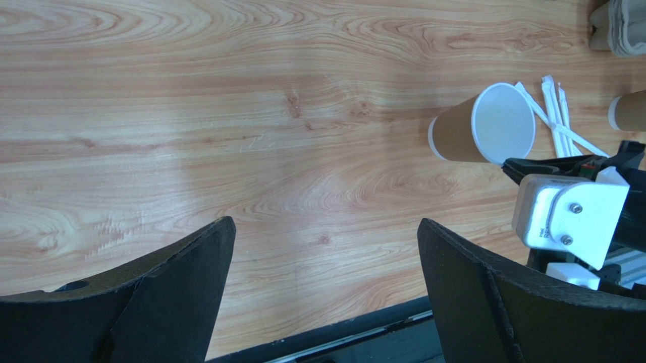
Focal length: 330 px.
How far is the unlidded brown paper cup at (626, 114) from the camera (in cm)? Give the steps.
True size ≈ 6.4 cm
Endpoints: (626, 94), (626, 130)
Size in pixels = 130 − 94 = 36 px
Distance from the camera = focal length × true size ÷ size in pixels = 330 × 6.4 ÷ 36 = 58.7 cm
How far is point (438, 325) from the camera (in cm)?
12.1
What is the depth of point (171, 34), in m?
0.329
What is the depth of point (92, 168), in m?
0.317
